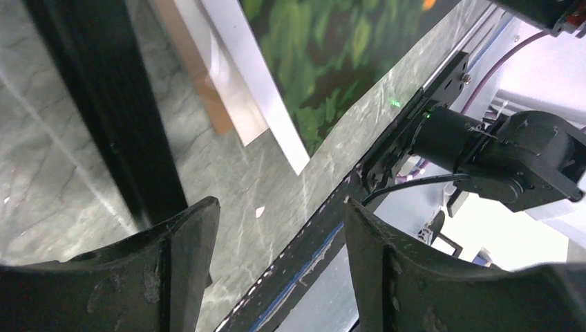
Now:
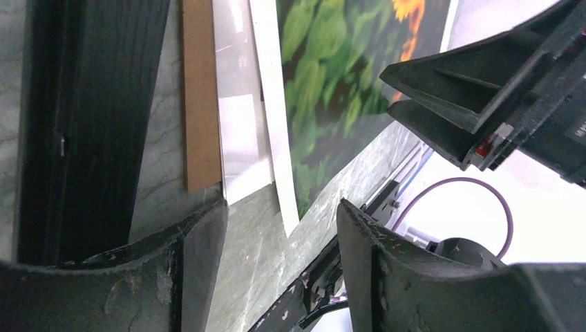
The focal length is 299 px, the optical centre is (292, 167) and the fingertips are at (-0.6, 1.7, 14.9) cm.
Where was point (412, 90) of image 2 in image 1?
out of view
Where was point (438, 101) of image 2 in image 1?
out of view
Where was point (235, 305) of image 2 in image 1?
[293, 200]
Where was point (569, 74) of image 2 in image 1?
out of view
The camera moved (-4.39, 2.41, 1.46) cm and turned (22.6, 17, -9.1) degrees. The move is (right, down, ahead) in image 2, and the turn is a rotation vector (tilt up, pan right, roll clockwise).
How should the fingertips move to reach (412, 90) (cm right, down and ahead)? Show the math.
In image 1: out of view, so can't triangulate
Depth ~ 20.7 cm
Right of the camera = (x - centre x) * depth / focal length = (412 - 292) * 20.7 / 299 = 8.3 cm
Down from the camera = (y - centre y) * depth / focal length = (90 - 167) * 20.7 / 299 = -5.3 cm
Offset = (right, down, depth) - fingertips = (8.3, -5.3, 20.7) - (-0.6, 1.7, 14.9) = (8.9, -7.0, 5.8) cm
Between the fingers? no
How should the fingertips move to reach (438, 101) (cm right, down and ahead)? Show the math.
In image 1: out of view, so can't triangulate
Depth ~ 19.2 cm
Right of the camera = (x - centre x) * depth / focal length = (438 - 292) * 19.2 / 299 = 9.4 cm
Down from the camera = (y - centre y) * depth / focal length = (101 - 167) * 19.2 / 299 = -4.2 cm
Offset = (right, down, depth) - fingertips = (9.4, -4.2, 19.2) - (-0.6, 1.7, 14.9) = (10.0, -5.9, 4.3) cm
Between the fingers? no
